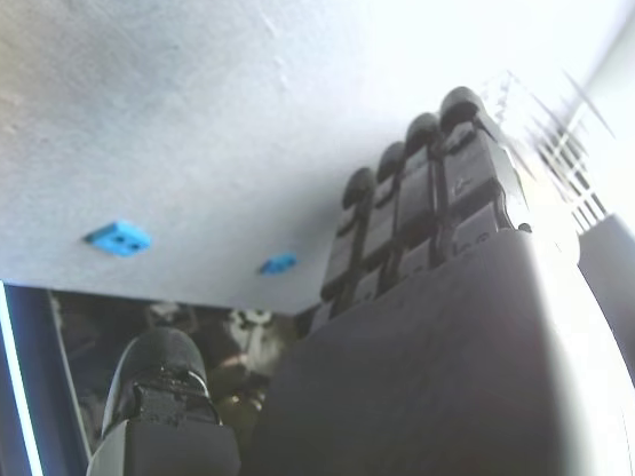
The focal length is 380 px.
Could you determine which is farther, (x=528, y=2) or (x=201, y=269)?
(x=201, y=269)

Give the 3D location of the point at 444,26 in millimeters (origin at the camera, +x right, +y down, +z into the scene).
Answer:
(91, -153, 264)

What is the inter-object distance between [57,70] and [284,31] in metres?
0.11

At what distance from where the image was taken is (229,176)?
1.050 feet

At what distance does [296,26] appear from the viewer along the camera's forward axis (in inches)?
8.53

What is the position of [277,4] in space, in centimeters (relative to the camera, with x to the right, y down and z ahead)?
(-2.0, -12.1, 19.9)

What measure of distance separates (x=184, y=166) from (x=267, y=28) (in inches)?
4.71

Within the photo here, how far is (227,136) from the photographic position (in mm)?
275

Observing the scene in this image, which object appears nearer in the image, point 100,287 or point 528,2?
point 528,2

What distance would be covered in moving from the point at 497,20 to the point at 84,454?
2.200 ft

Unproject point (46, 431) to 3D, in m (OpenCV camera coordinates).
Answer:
(-0.330, 0.238, 0.488)

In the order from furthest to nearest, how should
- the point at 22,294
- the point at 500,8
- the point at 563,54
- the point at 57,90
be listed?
the point at 22,294, the point at 563,54, the point at 500,8, the point at 57,90

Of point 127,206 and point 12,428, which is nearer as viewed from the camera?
point 127,206

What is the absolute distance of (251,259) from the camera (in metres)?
0.50

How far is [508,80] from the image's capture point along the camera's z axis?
0.37 meters

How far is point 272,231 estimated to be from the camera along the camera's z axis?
45.7cm

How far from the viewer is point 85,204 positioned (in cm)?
27.6

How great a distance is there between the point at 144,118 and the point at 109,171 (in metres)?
0.05

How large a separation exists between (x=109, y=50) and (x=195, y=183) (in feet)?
0.43

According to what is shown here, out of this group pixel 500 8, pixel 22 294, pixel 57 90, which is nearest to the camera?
pixel 57 90

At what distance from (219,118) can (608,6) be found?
382 millimetres

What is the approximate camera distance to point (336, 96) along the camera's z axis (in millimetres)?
284

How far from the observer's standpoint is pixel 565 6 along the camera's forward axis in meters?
0.30
